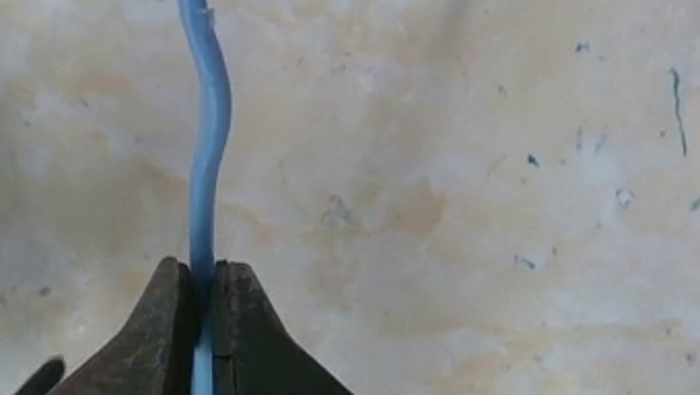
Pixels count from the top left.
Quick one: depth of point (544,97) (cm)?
~24.3 cm

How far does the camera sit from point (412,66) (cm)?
~24.8 cm

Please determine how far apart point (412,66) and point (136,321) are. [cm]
~15.3 cm

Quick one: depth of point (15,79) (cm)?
~28.5 cm

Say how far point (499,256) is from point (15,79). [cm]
~16.5 cm

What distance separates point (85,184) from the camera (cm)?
~30.1 cm

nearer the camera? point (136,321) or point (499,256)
point (136,321)

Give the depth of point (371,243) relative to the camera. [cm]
~28.2 cm

